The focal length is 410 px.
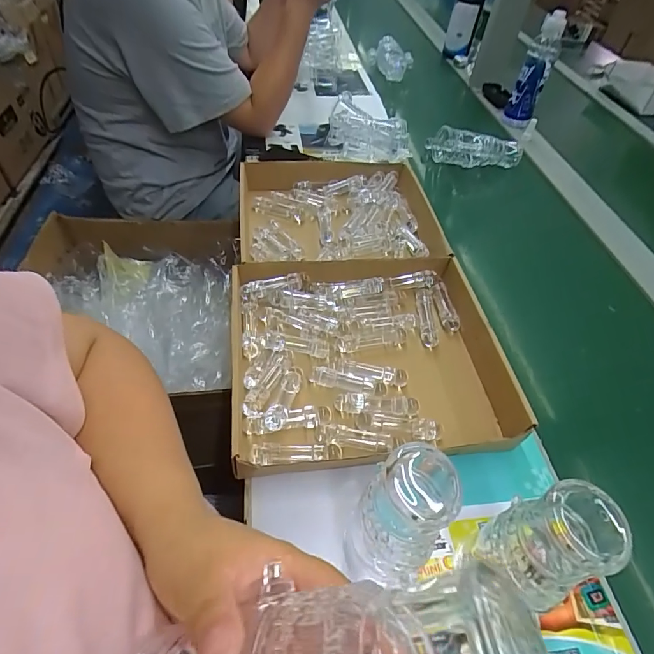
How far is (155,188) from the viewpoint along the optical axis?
3.096 ft

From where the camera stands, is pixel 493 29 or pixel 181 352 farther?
pixel 493 29

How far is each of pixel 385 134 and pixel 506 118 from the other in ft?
1.63

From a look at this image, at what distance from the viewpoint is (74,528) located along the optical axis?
0.22m

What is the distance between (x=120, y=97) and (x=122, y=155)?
0.12 metres

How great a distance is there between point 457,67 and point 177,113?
1.04 m

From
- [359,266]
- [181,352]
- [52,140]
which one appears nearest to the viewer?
[359,266]

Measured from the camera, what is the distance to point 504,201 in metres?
0.96

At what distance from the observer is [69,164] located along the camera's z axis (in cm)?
207.9

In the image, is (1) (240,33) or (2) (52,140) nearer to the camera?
(1) (240,33)

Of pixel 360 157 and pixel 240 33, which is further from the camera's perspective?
pixel 240 33

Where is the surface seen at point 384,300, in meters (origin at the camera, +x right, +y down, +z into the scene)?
(0.081, -0.037, 0.579)

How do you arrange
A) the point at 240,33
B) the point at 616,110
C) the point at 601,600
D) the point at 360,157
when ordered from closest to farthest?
1. the point at 601,600
2. the point at 360,157
3. the point at 240,33
4. the point at 616,110

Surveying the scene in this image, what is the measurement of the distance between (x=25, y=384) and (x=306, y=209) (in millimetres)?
540

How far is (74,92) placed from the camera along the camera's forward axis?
82.5 centimetres

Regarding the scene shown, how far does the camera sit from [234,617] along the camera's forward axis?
16.6cm

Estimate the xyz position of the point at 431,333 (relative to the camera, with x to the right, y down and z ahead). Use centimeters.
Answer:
(13.5, 0.8, 53.7)

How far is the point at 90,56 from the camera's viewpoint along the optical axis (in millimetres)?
771

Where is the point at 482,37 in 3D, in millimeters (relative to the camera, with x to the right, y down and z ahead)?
(449, -835, 1191)

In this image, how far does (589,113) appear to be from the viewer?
4.533 ft

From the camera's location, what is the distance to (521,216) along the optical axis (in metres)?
0.97

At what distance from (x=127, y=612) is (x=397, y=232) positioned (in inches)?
23.64

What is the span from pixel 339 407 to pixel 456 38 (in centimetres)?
141.7
